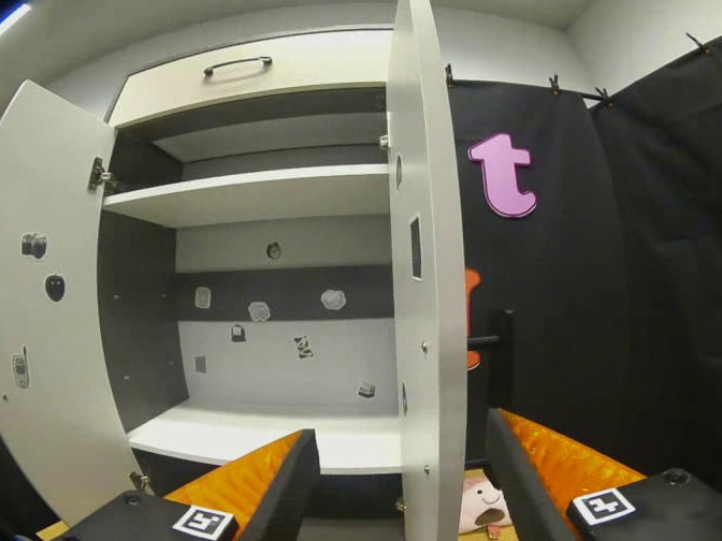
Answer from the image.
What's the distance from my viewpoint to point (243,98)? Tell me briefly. That's 135 mm.
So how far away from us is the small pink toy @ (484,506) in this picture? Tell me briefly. Approximately 169 mm.
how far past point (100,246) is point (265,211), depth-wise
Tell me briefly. About 55 mm further away.
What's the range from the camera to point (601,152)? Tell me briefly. About 271 mm.
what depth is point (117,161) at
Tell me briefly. The camera is 141 mm from point (117,161).
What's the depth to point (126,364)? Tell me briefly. Depth: 148 mm.
